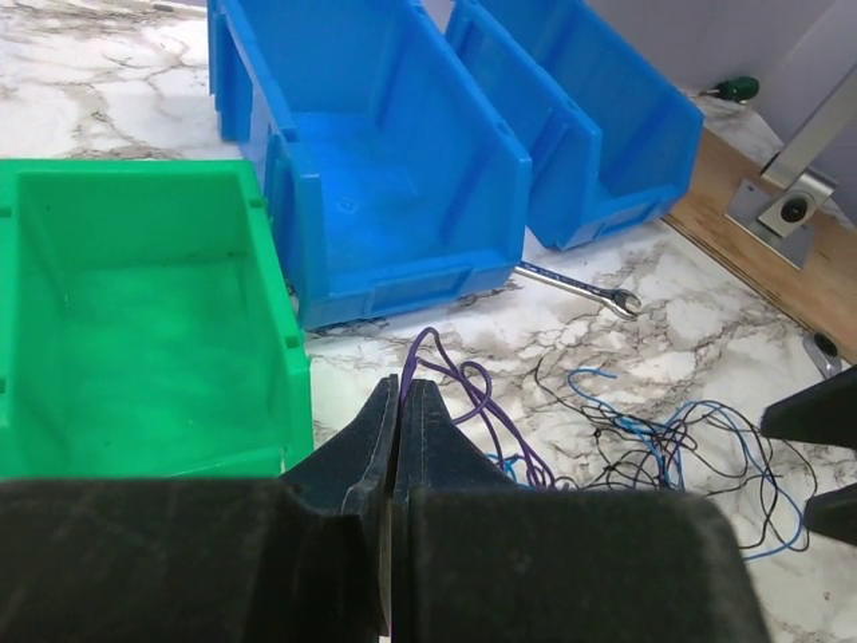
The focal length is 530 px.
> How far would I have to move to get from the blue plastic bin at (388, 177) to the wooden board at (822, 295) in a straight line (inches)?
About 18.2 inches.
